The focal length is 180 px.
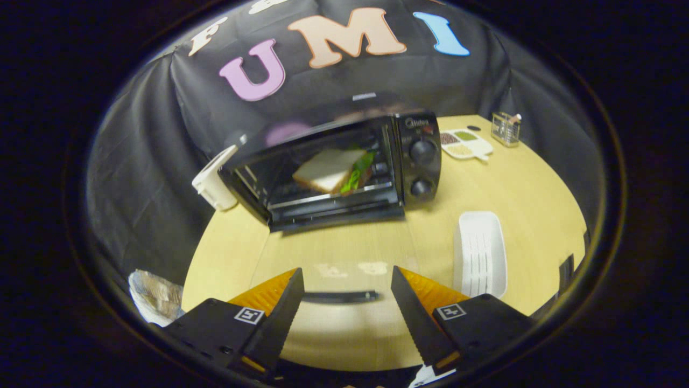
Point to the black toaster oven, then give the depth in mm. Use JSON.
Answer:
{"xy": [344, 167], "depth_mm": 273}

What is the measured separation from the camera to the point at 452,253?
230mm

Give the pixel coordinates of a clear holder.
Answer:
(506, 128)

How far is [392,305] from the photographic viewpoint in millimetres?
199

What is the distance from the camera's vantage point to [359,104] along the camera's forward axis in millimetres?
254

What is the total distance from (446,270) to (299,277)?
8.17 inches

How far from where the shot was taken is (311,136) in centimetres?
20.4

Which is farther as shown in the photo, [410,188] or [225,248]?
[225,248]

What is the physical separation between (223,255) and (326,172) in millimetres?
366

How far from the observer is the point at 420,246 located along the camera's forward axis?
0.259 m

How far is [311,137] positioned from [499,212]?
35.8 cm

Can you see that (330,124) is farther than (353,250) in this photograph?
No

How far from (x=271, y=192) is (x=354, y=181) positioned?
179mm

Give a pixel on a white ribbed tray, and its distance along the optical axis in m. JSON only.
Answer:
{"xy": [480, 254], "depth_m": 0.201}

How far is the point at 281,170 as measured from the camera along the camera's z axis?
387 millimetres

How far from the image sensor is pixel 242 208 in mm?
487

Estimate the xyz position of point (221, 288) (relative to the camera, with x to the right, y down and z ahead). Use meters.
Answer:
(-0.291, 0.229, 0.273)

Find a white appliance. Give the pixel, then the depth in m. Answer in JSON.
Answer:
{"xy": [215, 186], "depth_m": 0.440}

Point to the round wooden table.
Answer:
(538,204)

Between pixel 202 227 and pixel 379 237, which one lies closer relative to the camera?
pixel 379 237

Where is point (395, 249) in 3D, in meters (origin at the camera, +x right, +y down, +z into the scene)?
(0.075, 0.089, 0.268)

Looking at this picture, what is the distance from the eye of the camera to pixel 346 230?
1.062 feet
